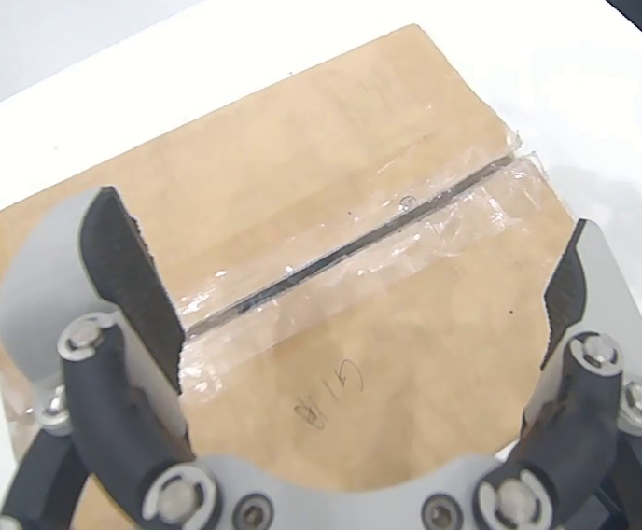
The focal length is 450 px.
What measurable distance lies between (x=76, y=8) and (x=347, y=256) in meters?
1.497

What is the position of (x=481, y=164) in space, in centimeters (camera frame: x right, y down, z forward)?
(9.4, -5.8, 25.0)

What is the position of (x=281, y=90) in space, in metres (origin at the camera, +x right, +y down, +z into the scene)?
(-0.025, -0.110, 0.272)

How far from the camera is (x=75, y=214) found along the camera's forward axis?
0.327ft

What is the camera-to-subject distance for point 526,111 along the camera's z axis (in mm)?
445

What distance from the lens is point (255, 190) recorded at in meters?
0.254

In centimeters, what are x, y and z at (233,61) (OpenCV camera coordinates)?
(-9.7, -22.4, 47.2)

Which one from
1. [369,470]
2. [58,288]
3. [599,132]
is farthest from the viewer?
[599,132]

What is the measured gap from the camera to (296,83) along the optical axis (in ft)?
0.897

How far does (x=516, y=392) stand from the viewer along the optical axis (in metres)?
0.222

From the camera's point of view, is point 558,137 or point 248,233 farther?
point 558,137

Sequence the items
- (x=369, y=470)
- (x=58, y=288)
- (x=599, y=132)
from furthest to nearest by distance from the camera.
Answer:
(x=599, y=132), (x=369, y=470), (x=58, y=288)

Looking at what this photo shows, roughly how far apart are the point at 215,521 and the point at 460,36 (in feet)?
1.746

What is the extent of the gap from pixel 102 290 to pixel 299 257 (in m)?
0.152

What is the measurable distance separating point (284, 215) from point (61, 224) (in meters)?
0.157

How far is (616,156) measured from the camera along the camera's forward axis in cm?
42.8

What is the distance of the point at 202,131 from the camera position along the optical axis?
0.877ft

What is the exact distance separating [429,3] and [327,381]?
0.463 m

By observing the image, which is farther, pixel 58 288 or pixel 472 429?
pixel 472 429

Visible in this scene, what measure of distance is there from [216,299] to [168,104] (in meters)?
0.312

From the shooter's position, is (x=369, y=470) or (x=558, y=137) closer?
(x=369, y=470)

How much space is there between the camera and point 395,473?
214 mm

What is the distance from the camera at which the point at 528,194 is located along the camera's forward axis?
24.6cm
